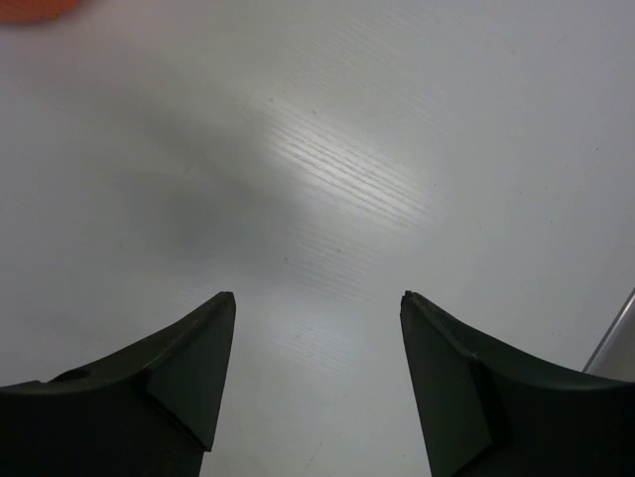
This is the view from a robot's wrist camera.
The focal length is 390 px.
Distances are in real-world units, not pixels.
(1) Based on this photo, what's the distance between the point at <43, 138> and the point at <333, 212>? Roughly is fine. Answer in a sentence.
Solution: The distance is about 0.20 m.
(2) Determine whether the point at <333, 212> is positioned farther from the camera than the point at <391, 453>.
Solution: nope
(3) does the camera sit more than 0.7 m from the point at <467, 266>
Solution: nope
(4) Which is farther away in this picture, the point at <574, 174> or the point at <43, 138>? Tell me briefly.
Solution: The point at <574, 174>, by depth.
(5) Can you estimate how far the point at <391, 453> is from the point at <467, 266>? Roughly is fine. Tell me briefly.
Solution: Just about 0.19 m.
